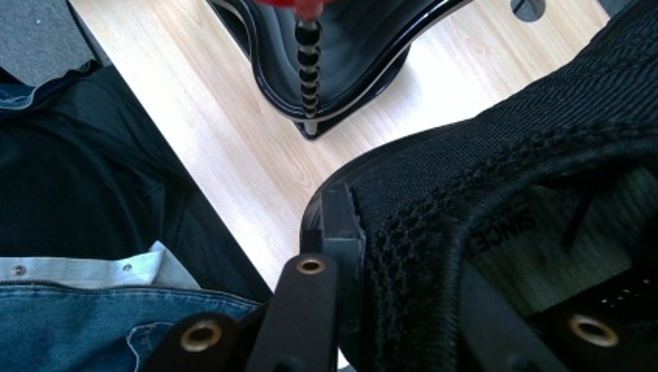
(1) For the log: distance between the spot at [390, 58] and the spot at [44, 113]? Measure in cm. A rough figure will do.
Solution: 51 cm.
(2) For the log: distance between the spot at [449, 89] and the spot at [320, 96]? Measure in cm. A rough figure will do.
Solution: 21 cm.
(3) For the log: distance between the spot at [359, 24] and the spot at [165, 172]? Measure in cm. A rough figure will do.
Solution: 39 cm.
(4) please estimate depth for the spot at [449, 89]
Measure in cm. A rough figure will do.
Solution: 46 cm.
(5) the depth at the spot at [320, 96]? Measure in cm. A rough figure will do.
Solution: 34 cm.
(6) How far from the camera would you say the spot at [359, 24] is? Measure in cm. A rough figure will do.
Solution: 31 cm.
